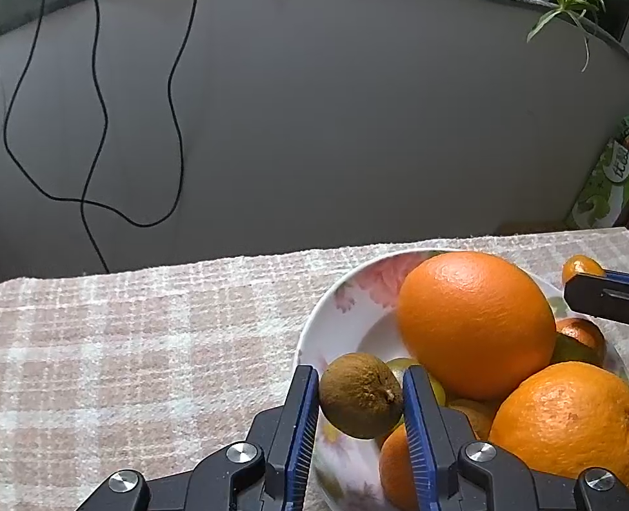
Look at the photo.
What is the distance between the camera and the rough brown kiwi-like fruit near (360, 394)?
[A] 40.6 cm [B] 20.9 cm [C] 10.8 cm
[C] 10.8 cm
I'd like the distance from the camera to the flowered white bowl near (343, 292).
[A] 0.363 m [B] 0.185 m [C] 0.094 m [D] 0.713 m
[B] 0.185 m
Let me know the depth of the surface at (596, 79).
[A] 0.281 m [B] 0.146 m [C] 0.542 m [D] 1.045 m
[C] 0.542 m
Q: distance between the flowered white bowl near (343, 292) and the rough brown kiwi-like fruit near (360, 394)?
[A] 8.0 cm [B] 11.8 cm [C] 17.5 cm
[A] 8.0 cm
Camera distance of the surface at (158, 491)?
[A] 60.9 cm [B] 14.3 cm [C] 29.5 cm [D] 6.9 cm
[D] 6.9 cm
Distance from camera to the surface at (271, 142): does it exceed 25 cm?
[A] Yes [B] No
[A] Yes
